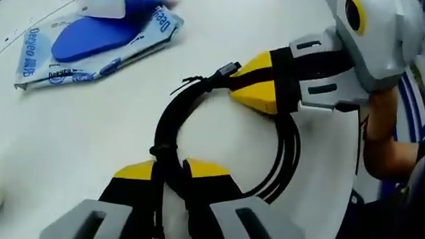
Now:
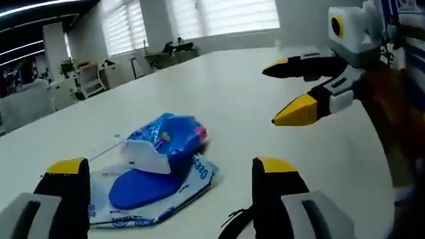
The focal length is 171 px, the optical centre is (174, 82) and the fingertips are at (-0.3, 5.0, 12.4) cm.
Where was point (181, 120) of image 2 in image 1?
out of view
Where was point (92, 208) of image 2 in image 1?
[33, 64]
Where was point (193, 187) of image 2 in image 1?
[149, 39]
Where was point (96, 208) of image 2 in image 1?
[37, 64]
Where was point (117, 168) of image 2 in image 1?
[69, 17]
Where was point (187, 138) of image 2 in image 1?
out of view
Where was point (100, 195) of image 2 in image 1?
[44, 48]
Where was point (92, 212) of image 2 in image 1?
[32, 69]
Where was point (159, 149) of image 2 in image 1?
out of view
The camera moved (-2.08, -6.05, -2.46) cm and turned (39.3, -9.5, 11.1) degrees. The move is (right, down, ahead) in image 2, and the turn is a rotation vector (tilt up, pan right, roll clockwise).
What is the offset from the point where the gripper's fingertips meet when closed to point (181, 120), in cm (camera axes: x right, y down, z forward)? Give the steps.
Match in image 1: out of view, so can't triangulate
Depth ≈ 31.1 cm
Right of the camera = (x - centre x) * depth / focal length = (181 - 174) * 31.1 / 171 = 1.3 cm
Down from the camera = (y - centre y) * depth / focal length = (120 - 82) * 31.1 / 171 = 6.9 cm
From the fingertips = (right, down, depth) - fingertips = (1.3, 6.9, 31.1) - (-0.3, 5.0, 12.4) = (1.6, 1.9, 18.7) cm
Between the fingers? no
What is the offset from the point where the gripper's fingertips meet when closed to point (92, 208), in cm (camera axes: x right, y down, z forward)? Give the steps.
Match in image 1: (33, 64)
Lens distortion: too large to triangulate
Depth ≈ 17.4 cm
Right of the camera ≈ -11.8 cm
Down from the camera ≈ 18.0 cm
From the fingertips = (right, down, depth) - fingertips = (-11.8, 18.0, 17.4) - (-0.3, 5.0, 12.4) = (-11.5, 13.0, 5.0) cm
Between the fingers? no
